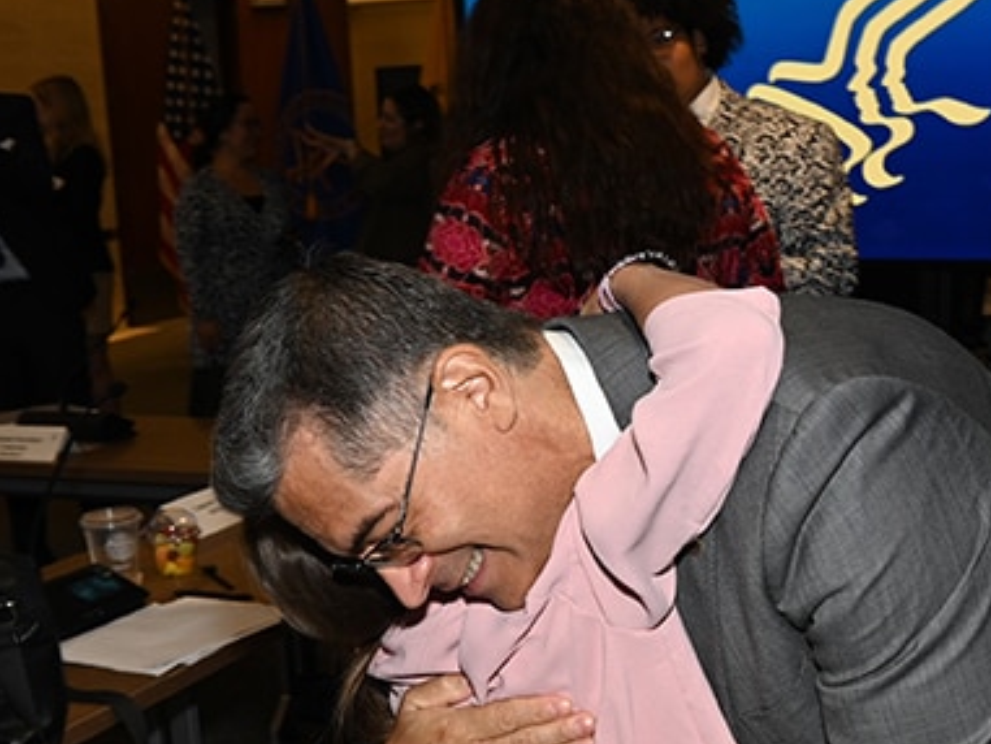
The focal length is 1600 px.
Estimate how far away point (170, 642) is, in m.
2.393
